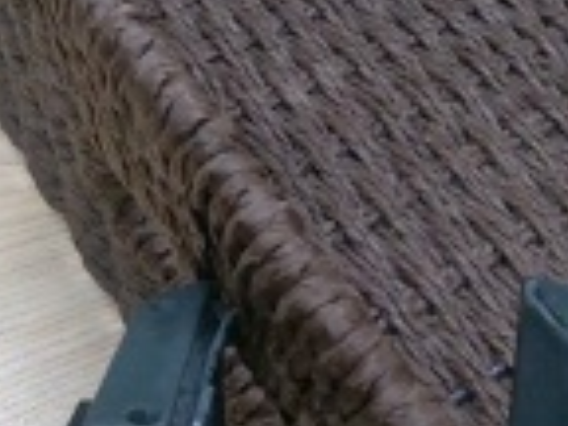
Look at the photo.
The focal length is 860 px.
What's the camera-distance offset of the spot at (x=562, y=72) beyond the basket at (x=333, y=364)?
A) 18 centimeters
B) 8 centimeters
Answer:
A) 18 centimeters
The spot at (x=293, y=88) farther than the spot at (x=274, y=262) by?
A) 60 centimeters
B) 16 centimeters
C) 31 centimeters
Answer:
B) 16 centimeters
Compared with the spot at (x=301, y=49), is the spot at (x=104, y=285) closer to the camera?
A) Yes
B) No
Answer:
A) Yes
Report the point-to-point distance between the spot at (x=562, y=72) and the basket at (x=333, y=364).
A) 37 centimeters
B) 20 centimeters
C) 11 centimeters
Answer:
B) 20 centimeters
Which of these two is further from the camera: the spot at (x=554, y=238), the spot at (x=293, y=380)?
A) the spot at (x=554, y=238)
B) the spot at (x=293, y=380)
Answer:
A) the spot at (x=554, y=238)
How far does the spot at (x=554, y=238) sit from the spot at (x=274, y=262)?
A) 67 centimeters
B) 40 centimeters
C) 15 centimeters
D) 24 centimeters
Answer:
C) 15 centimeters
